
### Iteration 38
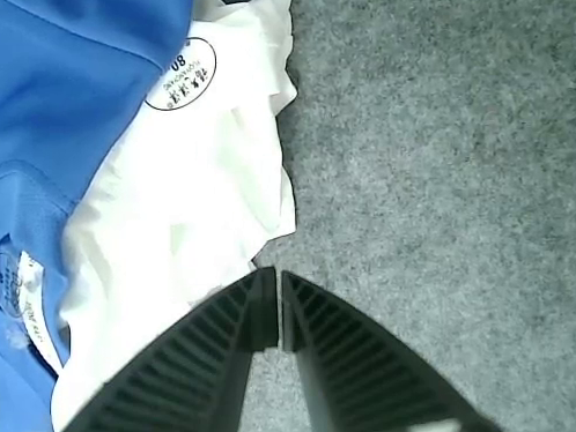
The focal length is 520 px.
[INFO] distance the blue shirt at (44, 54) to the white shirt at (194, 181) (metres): 0.07

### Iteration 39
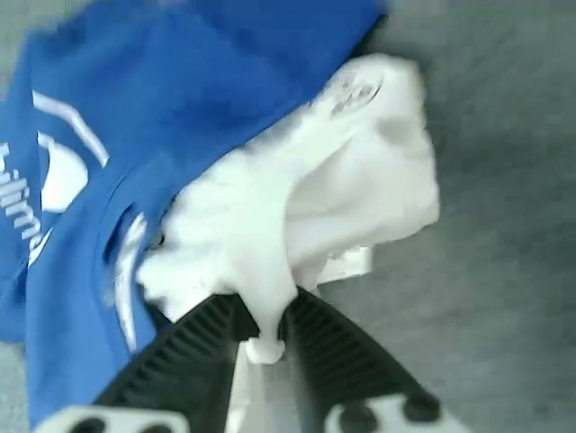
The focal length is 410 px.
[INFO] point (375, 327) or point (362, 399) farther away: point (375, 327)

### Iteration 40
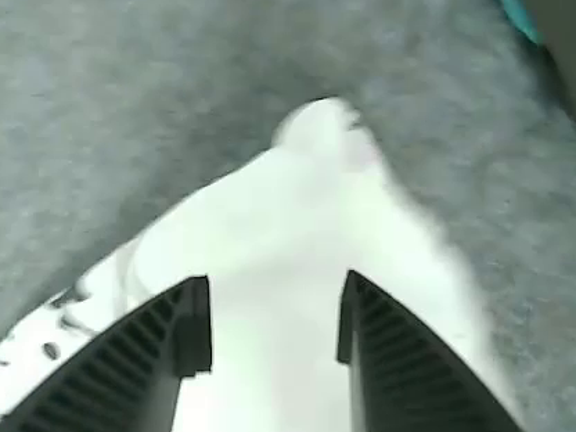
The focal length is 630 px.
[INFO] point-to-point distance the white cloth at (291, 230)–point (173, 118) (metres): 0.07

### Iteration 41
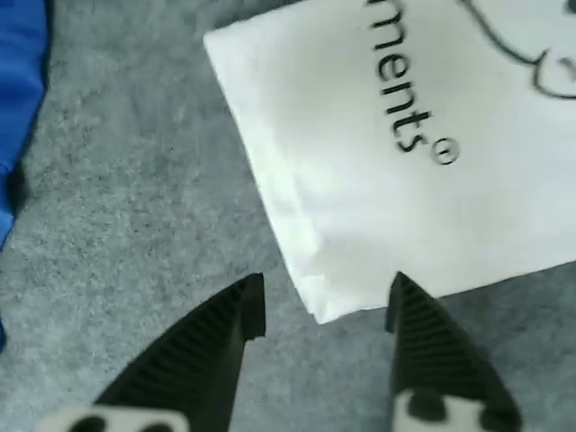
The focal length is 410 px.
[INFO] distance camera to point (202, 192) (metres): 0.19
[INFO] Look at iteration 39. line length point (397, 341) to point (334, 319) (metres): 0.12
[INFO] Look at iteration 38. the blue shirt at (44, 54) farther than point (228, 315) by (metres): 0.07

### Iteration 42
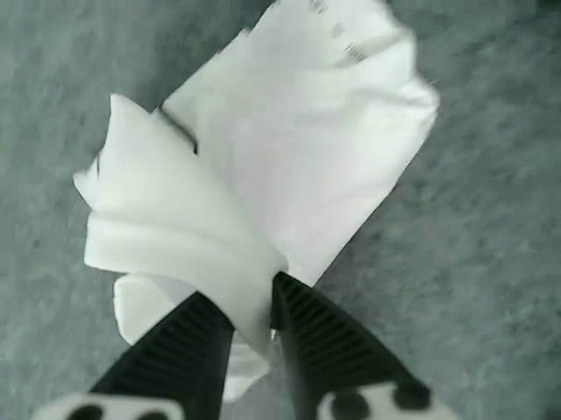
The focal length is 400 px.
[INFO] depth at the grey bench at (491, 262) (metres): 0.21
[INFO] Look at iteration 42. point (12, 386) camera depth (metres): 0.26
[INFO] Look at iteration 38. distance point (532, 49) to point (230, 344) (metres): 0.17
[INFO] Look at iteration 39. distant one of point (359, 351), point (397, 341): point (397, 341)
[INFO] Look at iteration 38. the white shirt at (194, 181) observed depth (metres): 0.20
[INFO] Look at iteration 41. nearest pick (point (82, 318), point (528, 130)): point (528, 130)
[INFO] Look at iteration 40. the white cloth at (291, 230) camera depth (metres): 0.25
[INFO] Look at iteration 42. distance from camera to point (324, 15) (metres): 0.19
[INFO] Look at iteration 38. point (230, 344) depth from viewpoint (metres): 0.11
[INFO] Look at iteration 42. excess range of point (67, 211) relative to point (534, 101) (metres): 0.04
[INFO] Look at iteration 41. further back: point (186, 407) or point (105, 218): point (105, 218)
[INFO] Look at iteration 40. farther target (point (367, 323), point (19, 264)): point (19, 264)
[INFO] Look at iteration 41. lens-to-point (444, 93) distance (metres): 0.17
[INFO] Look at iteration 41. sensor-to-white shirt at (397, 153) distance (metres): 0.18
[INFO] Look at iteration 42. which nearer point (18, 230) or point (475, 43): point (475, 43)
